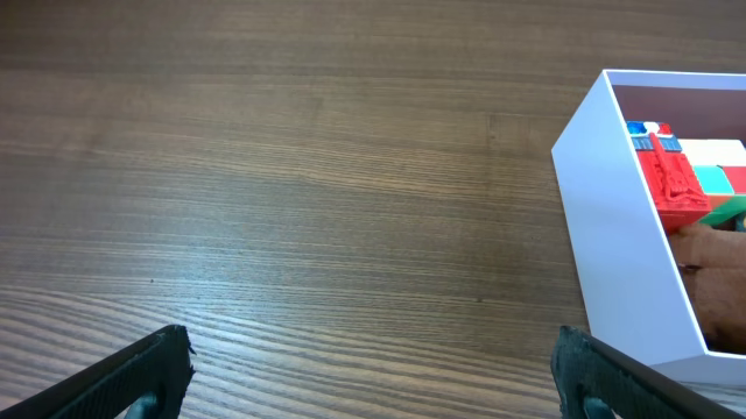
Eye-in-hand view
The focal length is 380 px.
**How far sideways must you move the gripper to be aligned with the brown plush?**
Right by 20.6 cm

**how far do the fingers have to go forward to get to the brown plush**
12.6 cm

